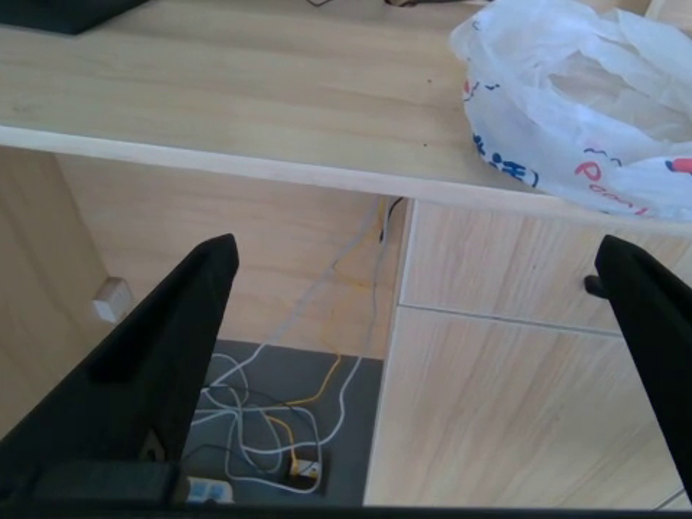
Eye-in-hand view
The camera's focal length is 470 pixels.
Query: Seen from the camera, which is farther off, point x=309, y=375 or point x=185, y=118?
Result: point x=309, y=375
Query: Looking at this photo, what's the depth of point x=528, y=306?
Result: 44.5 centimetres
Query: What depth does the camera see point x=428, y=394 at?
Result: 57.7 centimetres
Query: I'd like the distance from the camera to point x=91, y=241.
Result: 120.1 centimetres
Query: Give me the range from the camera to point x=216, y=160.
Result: 39.1 centimetres
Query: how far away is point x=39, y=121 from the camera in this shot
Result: 42.2 centimetres
